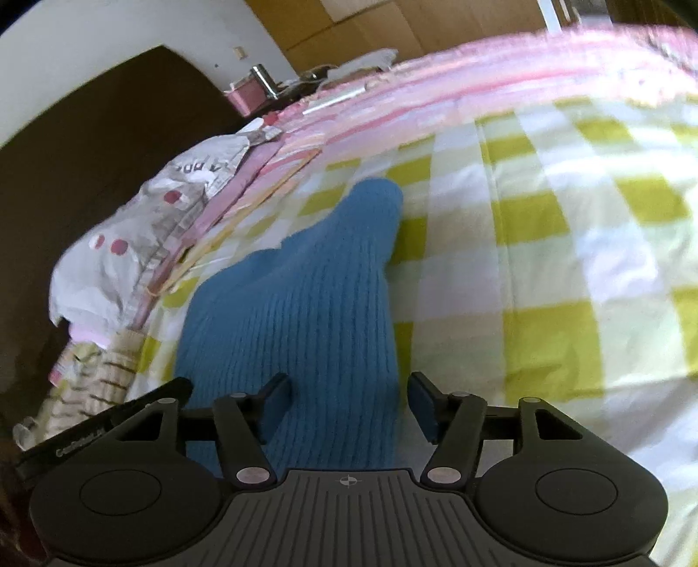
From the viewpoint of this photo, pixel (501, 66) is 47.7 centimetres away.
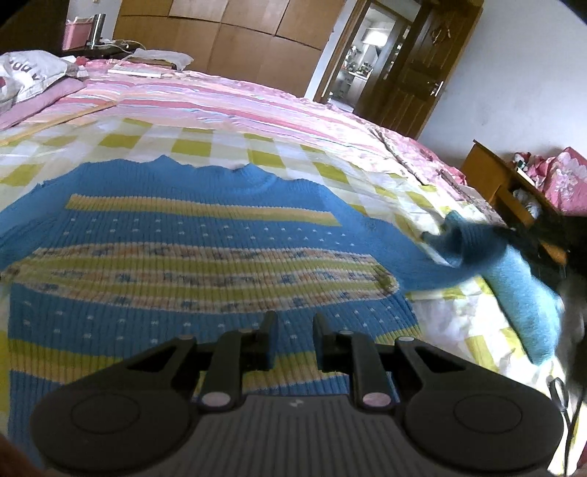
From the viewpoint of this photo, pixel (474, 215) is 67.5 centimetres away.
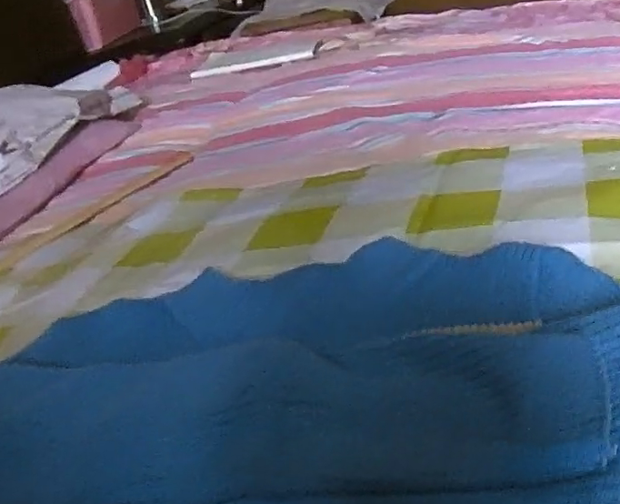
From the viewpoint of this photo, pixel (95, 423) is 29.2 centimetres away.
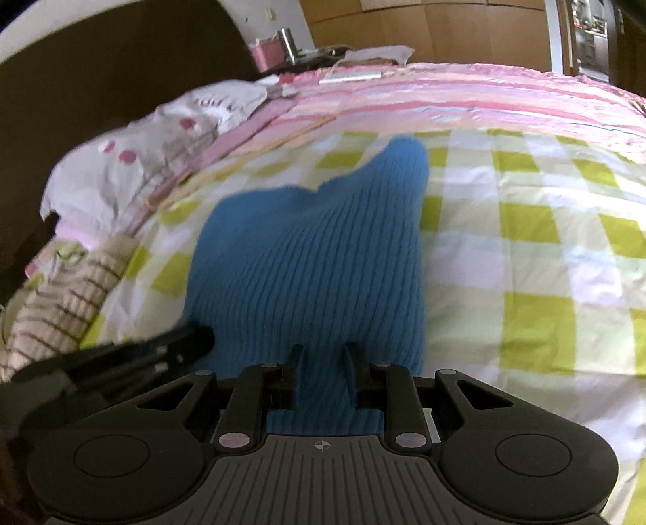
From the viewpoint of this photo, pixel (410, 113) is 48.0 centimetres away.
